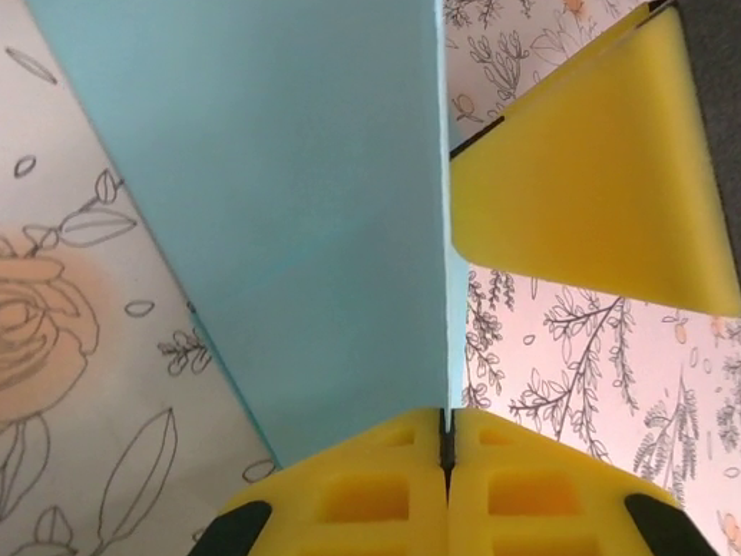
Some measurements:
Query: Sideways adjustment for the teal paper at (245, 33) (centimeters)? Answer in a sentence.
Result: The off-center distance of the teal paper from the gripper centerline is 3.9 cm to the left.
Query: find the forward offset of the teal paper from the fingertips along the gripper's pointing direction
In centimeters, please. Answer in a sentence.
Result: The gripper's remaining advance to be level with the teal paper is 4.4 cm.
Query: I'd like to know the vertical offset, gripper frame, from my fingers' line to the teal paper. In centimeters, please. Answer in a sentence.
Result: In the wrist view, the vertical jog that puts the tool tip in line with the teal paper is 5.9 cm up.
